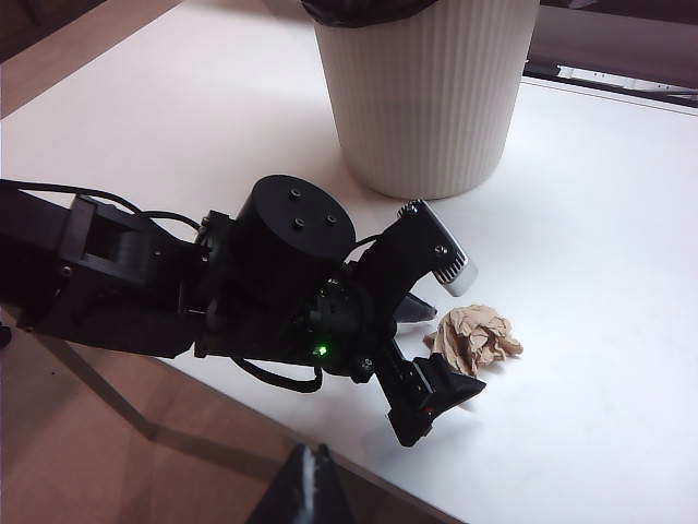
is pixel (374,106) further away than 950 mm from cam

No

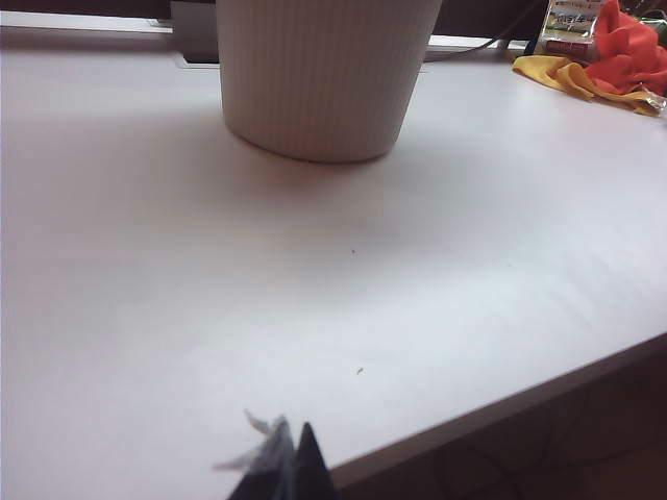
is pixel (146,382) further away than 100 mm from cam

Yes

